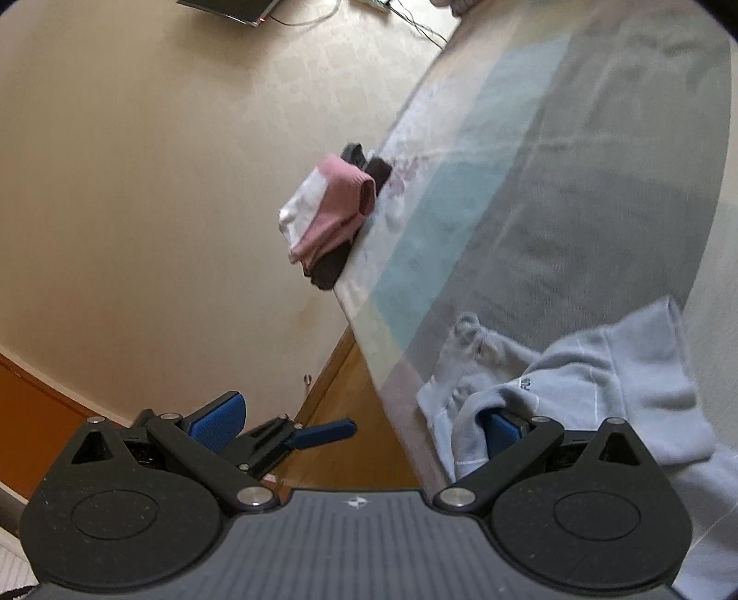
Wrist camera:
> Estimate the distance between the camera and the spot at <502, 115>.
About 356 millimetres.
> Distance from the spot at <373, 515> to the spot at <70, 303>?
About 1884 millimetres.
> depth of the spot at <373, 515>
About 51 millimetres.
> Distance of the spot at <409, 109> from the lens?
About 755 millimetres.
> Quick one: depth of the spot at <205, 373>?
About 1577 millimetres.
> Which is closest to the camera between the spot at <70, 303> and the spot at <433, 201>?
The spot at <433, 201>.
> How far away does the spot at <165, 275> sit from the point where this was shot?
About 1357 millimetres.
